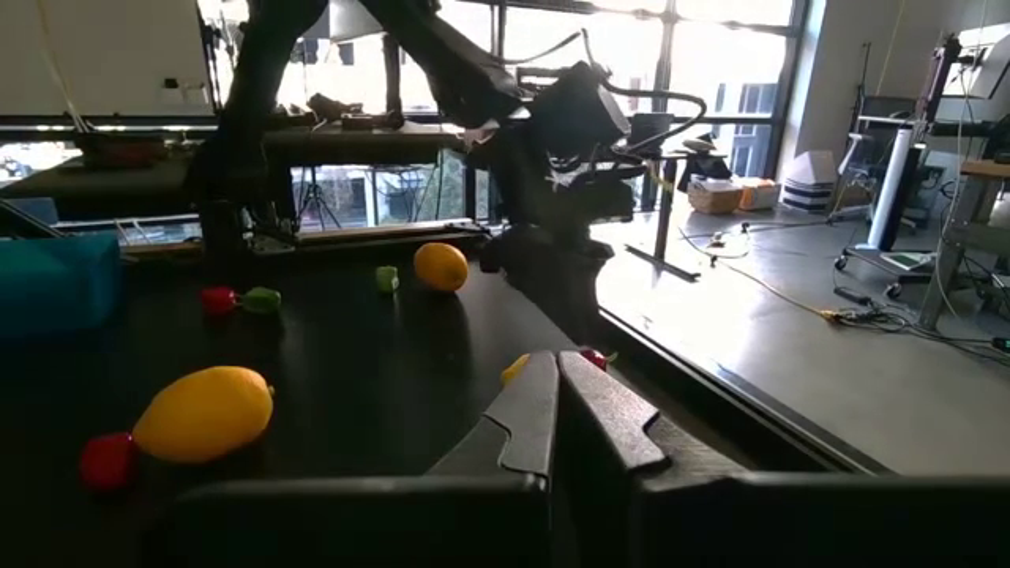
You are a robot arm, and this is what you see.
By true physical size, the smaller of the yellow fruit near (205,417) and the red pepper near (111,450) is the red pepper.
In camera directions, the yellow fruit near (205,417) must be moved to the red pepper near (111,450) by 5.7 centimeters left, 2.0 centimeters down and 0.4 centimeters back.
